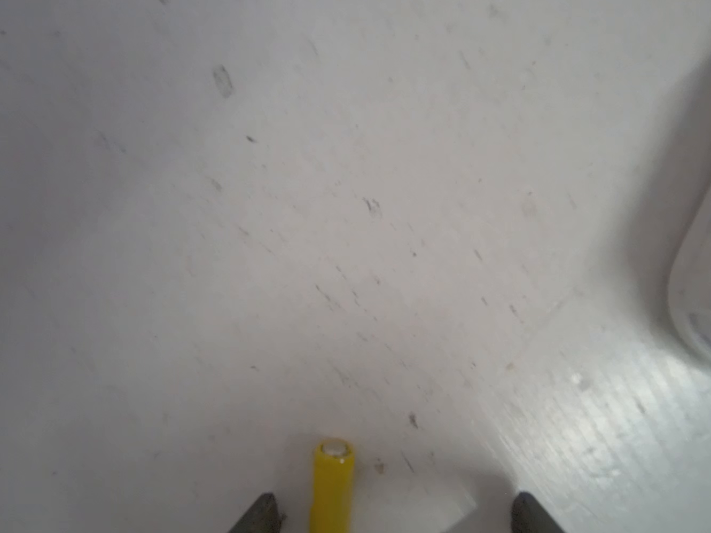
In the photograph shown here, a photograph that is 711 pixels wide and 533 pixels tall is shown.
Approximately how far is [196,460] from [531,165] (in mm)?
111

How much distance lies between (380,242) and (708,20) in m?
0.08

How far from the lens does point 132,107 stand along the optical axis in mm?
98

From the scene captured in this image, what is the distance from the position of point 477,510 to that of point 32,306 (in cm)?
12.7

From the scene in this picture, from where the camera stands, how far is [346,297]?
90mm

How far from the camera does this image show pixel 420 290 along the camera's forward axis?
8.8 cm

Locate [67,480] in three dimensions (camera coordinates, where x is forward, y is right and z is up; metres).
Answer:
(0.102, -0.079, -0.056)

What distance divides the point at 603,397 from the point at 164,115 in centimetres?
12.6

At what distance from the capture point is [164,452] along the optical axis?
0.10 m

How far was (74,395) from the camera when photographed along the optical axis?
10.1cm

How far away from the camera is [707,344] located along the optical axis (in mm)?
71

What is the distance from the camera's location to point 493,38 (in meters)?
0.09

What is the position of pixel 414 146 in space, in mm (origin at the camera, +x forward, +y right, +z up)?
(88, 15, 26)

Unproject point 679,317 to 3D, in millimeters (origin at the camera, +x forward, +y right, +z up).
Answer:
(74, 73, -10)

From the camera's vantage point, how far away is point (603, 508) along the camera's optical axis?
0.268ft

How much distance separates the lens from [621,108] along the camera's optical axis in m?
0.08

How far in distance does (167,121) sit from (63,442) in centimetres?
8.5

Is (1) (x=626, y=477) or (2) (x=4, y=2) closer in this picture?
(1) (x=626, y=477)

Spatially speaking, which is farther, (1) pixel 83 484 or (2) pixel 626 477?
(1) pixel 83 484

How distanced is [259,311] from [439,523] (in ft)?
0.23
